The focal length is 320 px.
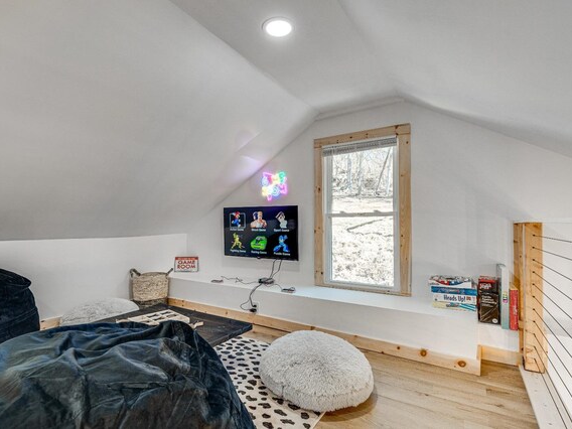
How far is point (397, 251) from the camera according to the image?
10.9 feet

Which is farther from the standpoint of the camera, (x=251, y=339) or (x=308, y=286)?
(x=308, y=286)

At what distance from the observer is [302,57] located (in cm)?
237

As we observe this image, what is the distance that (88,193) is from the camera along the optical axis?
2875mm

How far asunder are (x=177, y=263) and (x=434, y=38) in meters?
4.05

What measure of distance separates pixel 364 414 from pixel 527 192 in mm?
2237

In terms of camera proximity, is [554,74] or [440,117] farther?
[440,117]

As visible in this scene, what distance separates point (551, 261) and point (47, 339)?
11.0 ft

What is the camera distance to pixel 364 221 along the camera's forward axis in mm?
3543

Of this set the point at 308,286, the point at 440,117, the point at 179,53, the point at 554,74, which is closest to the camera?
the point at 554,74

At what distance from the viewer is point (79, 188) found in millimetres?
2749

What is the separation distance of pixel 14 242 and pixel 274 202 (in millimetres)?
2790

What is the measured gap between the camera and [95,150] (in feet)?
8.03

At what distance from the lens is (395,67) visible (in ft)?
7.90

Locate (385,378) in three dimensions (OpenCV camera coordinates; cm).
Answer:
(77, 127, 250)

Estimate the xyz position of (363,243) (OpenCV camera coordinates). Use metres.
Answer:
(0.84, 0.32, 3.53)

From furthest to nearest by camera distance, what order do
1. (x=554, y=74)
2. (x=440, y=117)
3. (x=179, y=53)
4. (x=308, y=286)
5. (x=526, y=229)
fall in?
(x=308, y=286), (x=440, y=117), (x=526, y=229), (x=179, y=53), (x=554, y=74)

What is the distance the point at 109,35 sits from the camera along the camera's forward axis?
5.79 feet

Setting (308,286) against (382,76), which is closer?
(382,76)

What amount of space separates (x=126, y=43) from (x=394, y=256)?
294cm

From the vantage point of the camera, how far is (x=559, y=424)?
1.92 metres

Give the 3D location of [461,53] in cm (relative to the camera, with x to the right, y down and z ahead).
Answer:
(88, -81, 164)

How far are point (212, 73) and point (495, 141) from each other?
249 cm
